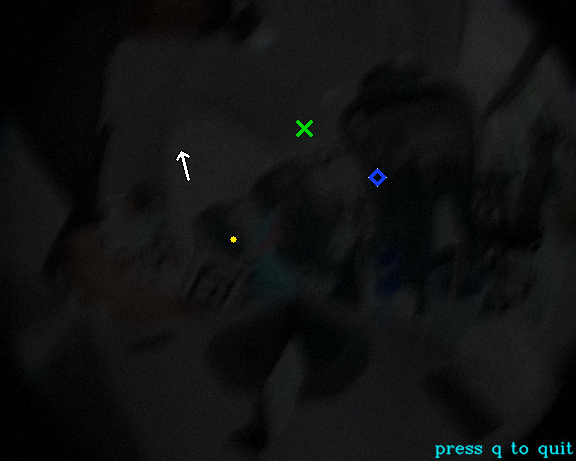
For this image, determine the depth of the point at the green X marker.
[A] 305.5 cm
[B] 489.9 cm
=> [B]
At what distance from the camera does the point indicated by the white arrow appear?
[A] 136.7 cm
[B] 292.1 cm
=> [A]
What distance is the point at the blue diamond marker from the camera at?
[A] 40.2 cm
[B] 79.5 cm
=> [A]
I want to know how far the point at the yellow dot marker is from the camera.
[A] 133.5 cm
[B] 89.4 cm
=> [A]
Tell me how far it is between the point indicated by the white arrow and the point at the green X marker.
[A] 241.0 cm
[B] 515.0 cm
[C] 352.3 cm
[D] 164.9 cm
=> [B]
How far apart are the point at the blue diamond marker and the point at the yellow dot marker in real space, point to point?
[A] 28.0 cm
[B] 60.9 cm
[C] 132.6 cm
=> [C]
